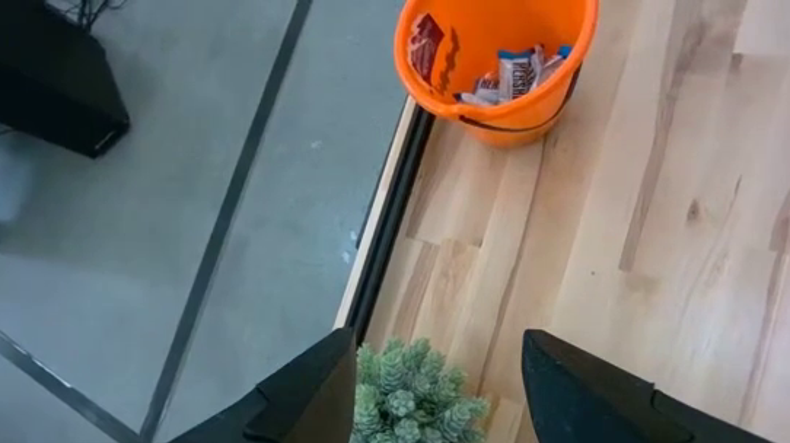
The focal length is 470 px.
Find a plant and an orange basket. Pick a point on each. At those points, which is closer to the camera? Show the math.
Plant: pixel (414, 434), depth ≈ 35.3 cm
Orange basket: pixel (454, 31), depth ≈ 46.9 cm
Compare the depths: 35.3 < 46.9
Closer to the camera: plant
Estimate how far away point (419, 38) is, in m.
0.438
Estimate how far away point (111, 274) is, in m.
1.989
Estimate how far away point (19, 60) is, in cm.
169.8
